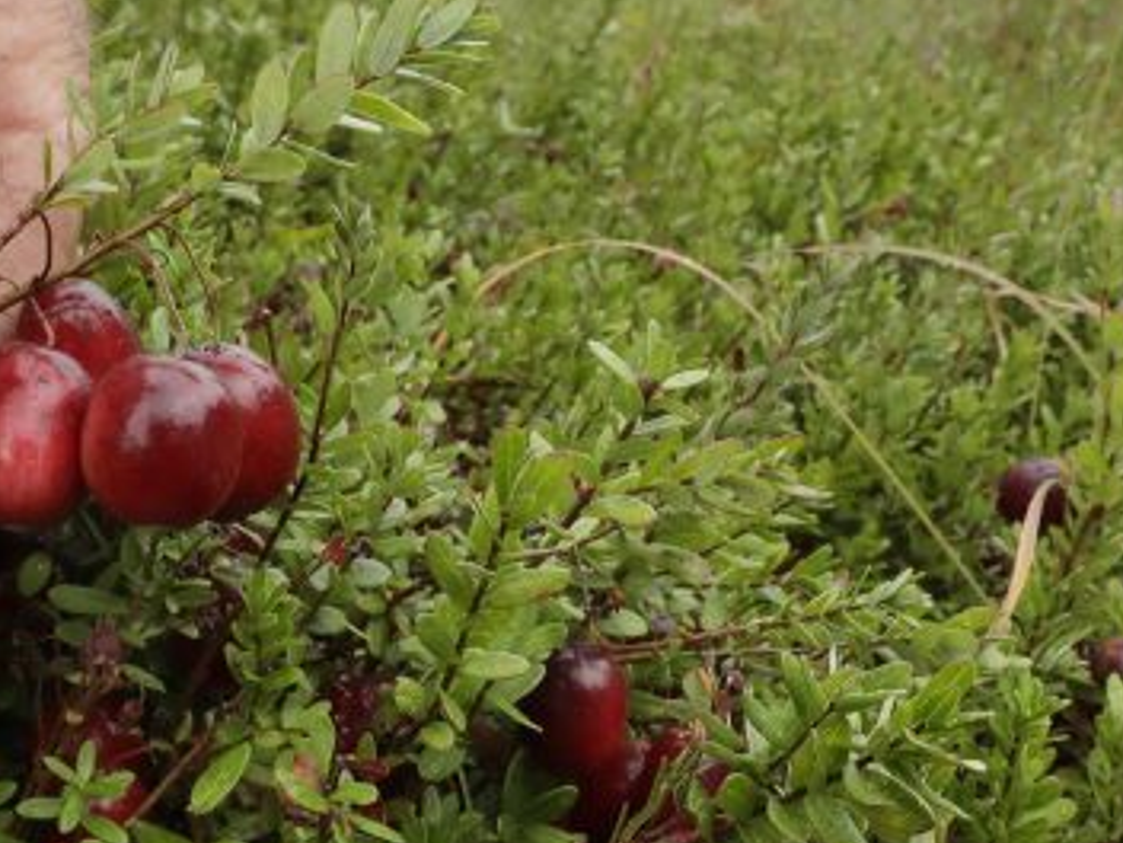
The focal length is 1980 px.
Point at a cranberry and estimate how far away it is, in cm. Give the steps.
Location: (20, 435)
Edges: (7, 525), (33, 343)
Apparent size = √((33 − 7)² + (525 − 343)²) = 184 px
Physical size ≈ 1.8 cm
Distance from the camera = focal length × physical size / apparent size = 1980 × 1.8 / 184 = 19.4 cm
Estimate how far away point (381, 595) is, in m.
0.216
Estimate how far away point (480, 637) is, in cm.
19.9
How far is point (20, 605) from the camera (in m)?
0.221
